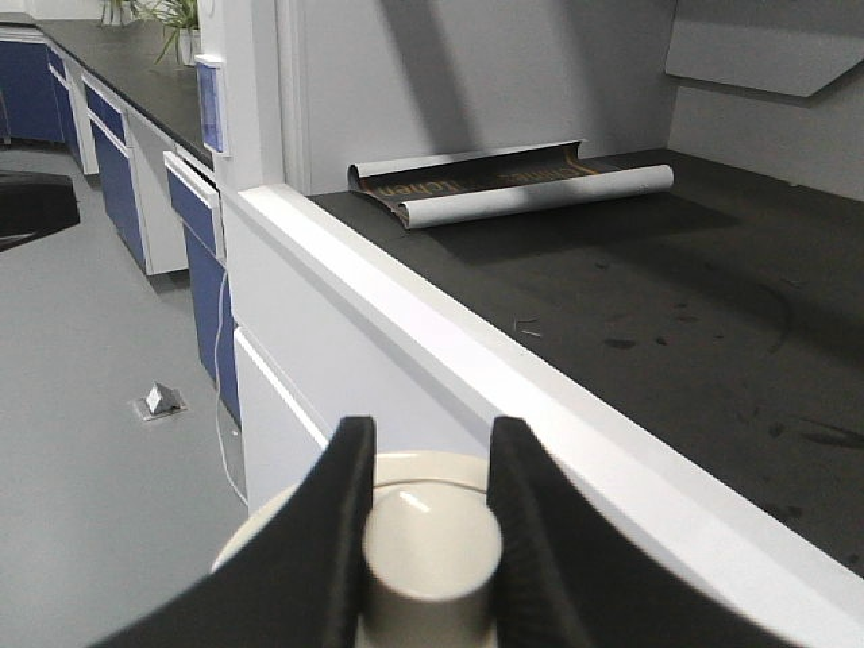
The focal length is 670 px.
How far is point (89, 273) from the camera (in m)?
2.614
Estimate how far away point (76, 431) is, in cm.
175.7
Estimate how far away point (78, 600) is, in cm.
129.9
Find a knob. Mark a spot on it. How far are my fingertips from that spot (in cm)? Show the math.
Where the fingertips would meet: pixel (437, 471), depth ~ 12.0 cm
Knob: pixel (429, 548), depth ~ 8.0 cm
Forward = object depth - fingertip depth = 8.0 - 12.0 = -4.0 cm
Right of the fingertips ~ -0.1 cm
Down from the fingertips ~ -0.1 cm
Distance = sqrt(forward**2 + right**2 + down**2) = sqrt((-4.0)**2 + (-0.1)**2 + (-0.1)**2) = 4.0 cm
